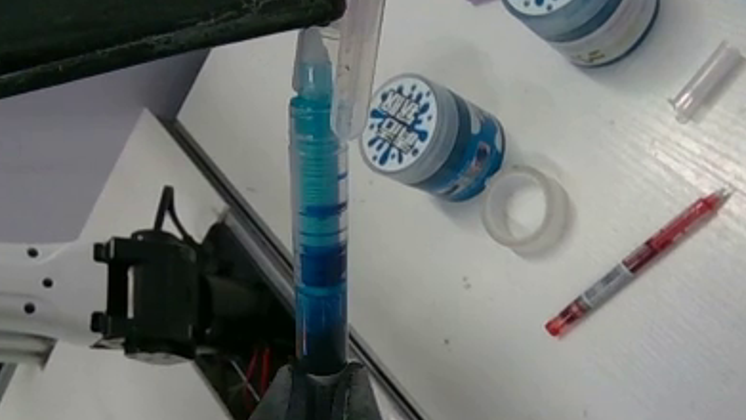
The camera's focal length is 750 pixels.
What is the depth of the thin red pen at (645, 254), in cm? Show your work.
True span ≈ 12.1 cm
Edges: (550, 333), (727, 188)
Apparent span = √((727 − 550)² + (333 − 188)²) = 229 px
Distance from the camera = focal length × true span / apparent span = 750 × 12.1 / 229 = 39.6 cm
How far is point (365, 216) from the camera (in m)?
0.56
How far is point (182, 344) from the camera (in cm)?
50.9
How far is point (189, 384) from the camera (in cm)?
66.8
